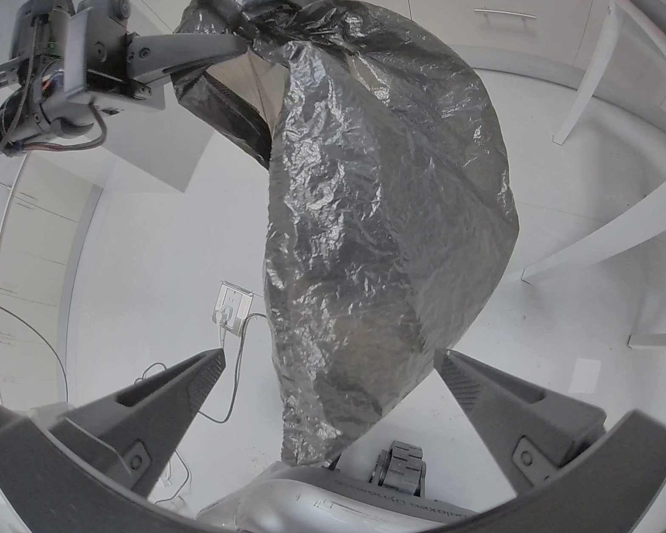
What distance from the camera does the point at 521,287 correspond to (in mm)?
349

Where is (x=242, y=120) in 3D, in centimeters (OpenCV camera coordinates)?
(-6.7, -10.7, 13.5)

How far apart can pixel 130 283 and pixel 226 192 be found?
651 mm

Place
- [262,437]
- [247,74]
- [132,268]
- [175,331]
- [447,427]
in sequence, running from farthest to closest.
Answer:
[132,268]
[175,331]
[262,437]
[447,427]
[247,74]

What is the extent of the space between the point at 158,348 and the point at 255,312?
462mm

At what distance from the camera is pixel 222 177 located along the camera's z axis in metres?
0.672

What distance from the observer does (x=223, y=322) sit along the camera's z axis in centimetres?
54.7

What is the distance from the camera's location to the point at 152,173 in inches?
23.14

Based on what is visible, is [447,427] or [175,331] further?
[175,331]

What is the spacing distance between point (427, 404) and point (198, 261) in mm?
706

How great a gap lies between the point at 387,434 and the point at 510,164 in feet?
2.055

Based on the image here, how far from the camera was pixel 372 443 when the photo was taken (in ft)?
1.259

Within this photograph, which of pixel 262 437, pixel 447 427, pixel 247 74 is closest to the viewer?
pixel 247 74

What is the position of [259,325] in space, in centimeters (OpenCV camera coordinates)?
(-17.6, 14.4, 51.3)

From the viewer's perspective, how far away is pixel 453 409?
352mm

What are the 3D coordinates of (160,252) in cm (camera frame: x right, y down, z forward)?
(-66.8, -4.0, 71.7)

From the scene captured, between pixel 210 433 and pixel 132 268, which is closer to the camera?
pixel 210 433

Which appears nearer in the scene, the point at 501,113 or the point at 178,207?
the point at 501,113

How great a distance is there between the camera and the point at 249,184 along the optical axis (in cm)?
61.9

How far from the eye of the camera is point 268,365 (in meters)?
0.486

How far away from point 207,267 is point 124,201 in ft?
3.466

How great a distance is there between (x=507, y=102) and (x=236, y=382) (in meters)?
1.017

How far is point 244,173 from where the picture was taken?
636mm
